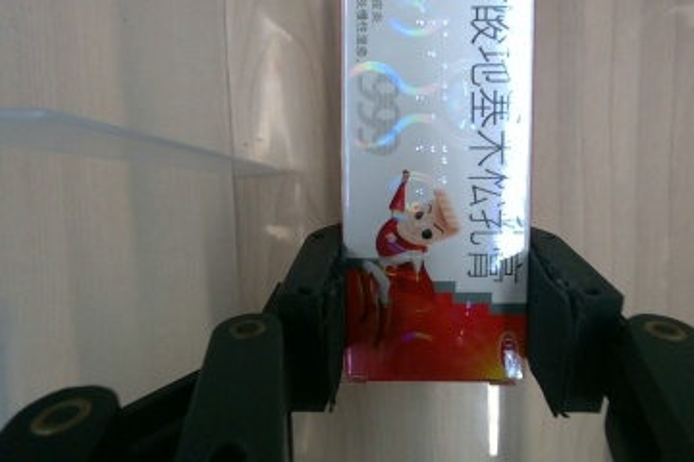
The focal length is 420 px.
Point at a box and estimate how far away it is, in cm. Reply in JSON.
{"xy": [436, 54], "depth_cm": 8.6}
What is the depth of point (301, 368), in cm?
7.5
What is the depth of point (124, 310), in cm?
14.0
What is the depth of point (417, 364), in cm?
9.0
